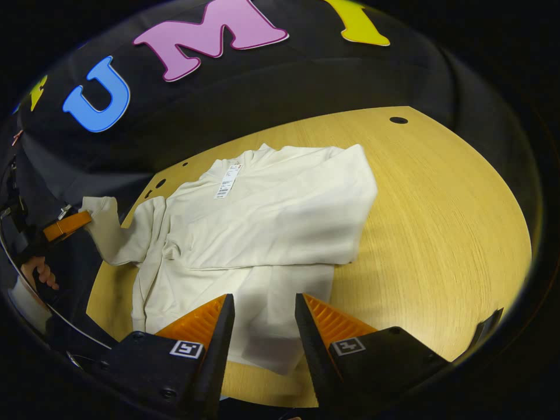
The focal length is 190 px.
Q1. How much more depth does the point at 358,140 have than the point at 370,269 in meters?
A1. 0.19 m

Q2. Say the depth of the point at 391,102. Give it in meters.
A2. 0.47 m

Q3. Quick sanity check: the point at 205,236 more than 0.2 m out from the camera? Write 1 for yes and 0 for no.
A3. 1

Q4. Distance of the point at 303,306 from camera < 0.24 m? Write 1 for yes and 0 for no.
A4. 1

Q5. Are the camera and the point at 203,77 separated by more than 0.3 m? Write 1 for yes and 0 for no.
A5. 1

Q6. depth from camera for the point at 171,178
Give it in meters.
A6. 0.63 m

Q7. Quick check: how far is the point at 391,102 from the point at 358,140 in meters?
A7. 0.34 m

